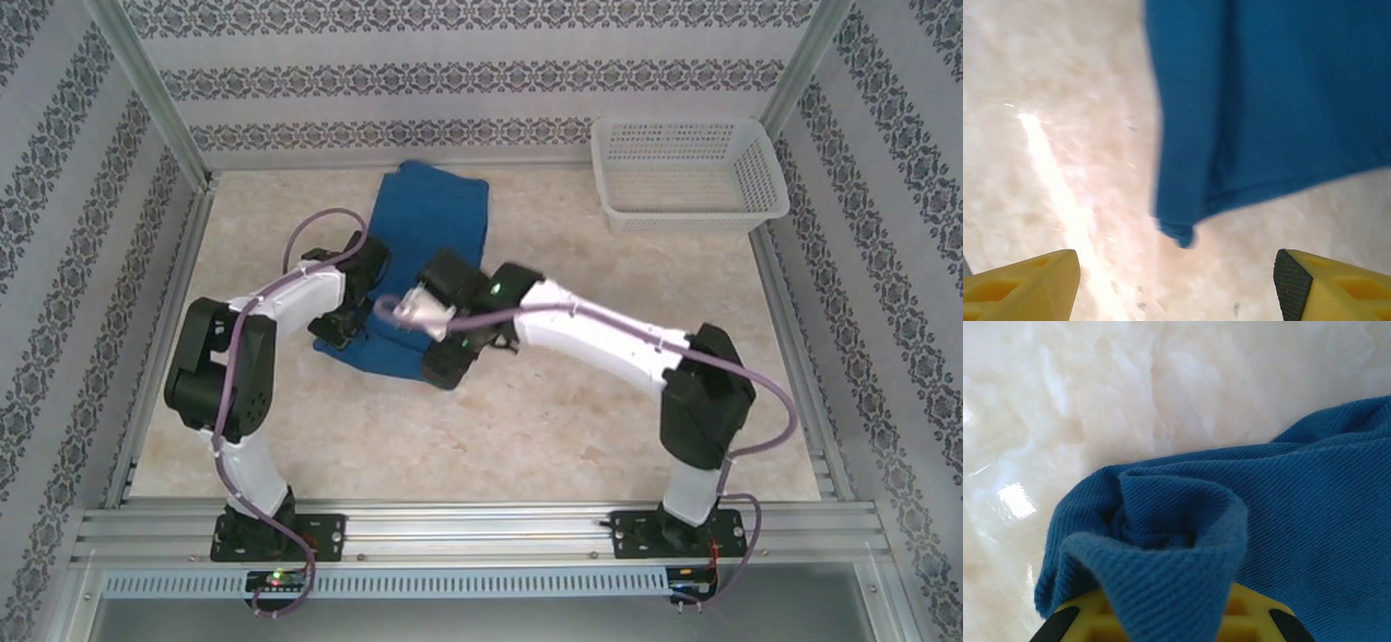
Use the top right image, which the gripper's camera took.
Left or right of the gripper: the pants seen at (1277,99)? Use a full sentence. To grasp the pants seen at (1277,99), the jaws have to slide right.
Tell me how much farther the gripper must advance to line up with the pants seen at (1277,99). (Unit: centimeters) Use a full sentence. Only counting the approach direction, the pants seen at (1277,99) is forward of the fingertip plane by 15.1cm.
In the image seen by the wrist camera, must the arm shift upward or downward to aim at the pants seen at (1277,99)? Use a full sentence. Seen from the hand camera, aiming at the pants seen at (1277,99) calls for a shift up.
